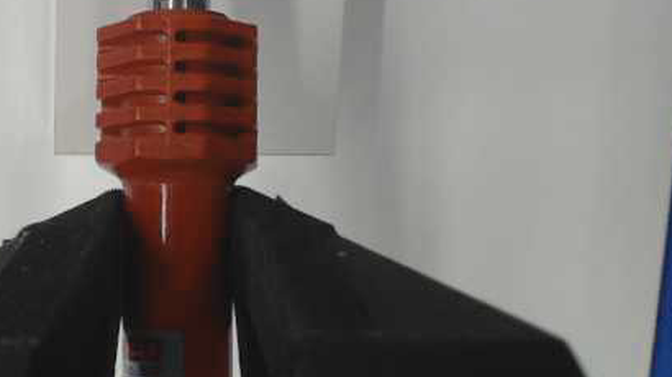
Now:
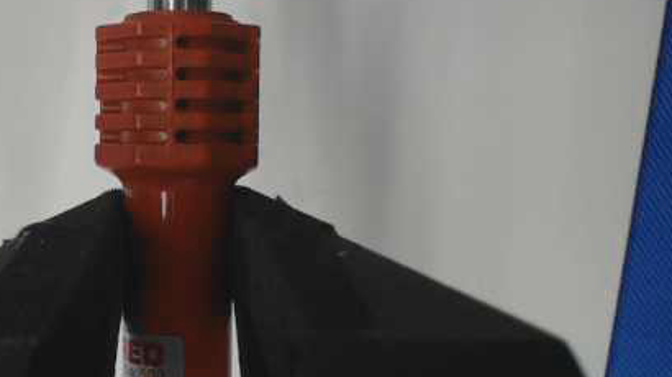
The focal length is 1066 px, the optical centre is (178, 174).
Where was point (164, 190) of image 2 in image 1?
moved
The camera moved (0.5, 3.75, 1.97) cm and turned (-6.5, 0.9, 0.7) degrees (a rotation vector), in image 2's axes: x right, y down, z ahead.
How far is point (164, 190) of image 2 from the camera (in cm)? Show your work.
Match in image 1: it moved, so can't triangulate
Estimated depth ~ 15.2 cm
